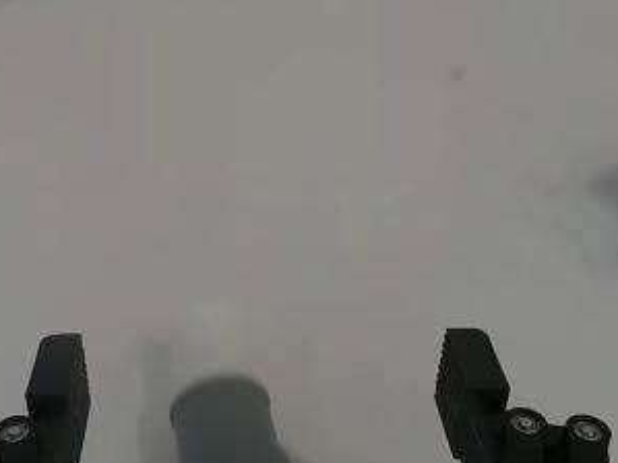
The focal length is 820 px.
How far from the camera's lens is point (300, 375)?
237 mm

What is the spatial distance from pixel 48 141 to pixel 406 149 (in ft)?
0.451

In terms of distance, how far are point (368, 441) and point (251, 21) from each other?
7.94 inches

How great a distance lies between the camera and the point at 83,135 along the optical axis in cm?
31.3

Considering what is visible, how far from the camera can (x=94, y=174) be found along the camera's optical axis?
299mm

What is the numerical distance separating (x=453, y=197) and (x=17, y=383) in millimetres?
157

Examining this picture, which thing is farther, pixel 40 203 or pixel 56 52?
pixel 56 52

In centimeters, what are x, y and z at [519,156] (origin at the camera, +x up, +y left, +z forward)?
(2.7, -7.6, 30.4)

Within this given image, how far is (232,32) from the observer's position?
0.351 m

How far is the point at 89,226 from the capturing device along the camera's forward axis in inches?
11.14

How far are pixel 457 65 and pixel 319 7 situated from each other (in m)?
0.068

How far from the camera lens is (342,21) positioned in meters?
0.357

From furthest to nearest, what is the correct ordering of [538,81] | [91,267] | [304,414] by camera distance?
1. [538,81]
2. [91,267]
3. [304,414]

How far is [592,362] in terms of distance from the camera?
0.799ft

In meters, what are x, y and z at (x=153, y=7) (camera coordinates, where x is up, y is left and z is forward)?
(0.102, 0.071, 0.369)

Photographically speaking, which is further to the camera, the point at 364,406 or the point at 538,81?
the point at 538,81

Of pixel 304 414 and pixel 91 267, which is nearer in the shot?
pixel 304 414

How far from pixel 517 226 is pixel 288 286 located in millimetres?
82

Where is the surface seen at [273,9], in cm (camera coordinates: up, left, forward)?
(9.8, 1.6, 36.2)

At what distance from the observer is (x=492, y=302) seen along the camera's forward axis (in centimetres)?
25.6

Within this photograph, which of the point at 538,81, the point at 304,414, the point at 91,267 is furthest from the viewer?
the point at 538,81

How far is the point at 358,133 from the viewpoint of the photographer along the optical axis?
12.08 inches

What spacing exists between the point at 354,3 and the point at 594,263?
164 mm
